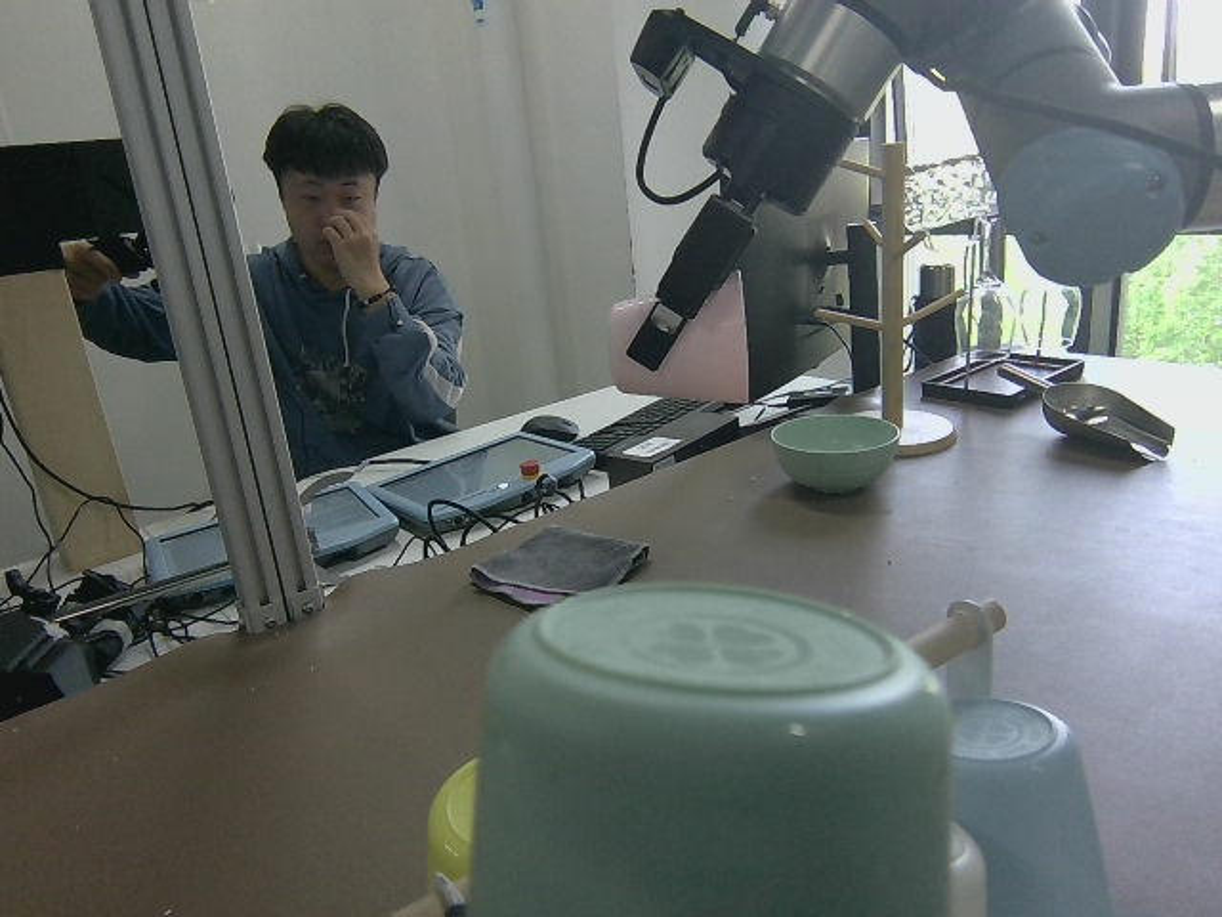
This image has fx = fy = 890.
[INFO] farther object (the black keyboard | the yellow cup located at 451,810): The black keyboard
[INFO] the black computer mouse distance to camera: 153cm
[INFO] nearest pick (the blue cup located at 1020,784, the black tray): The blue cup
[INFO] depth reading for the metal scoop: 102cm
